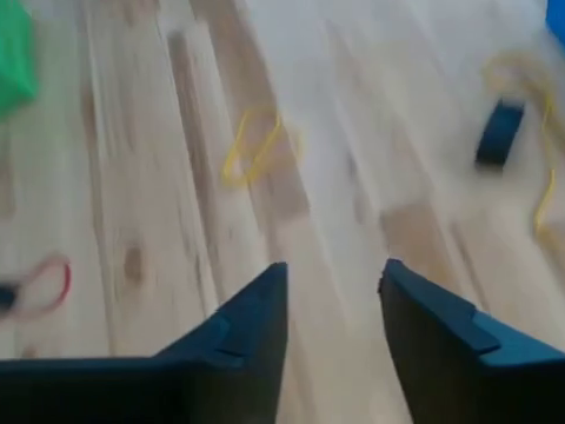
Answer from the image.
the point at column 418, row 381 depth from viewpoint (millimeters): 77
estimated 3D distance, the point at column 183, row 310 to the point at column 270, row 320 (millimeters): 241
range the point at column 471, row 331 to the point at column 98, row 352 (millimeters): 310
d(the point at column 290, row 312, the point at column 338, row 325) (millimeters): 35
the point at column 98, row 352 depth estimate (millimeters): 303
farther one between the point at column 290, row 312 and the point at column 270, row 320: point at column 290, row 312
nearest pick (the point at column 183, row 310, the point at column 471, row 331): point at column 471, row 331
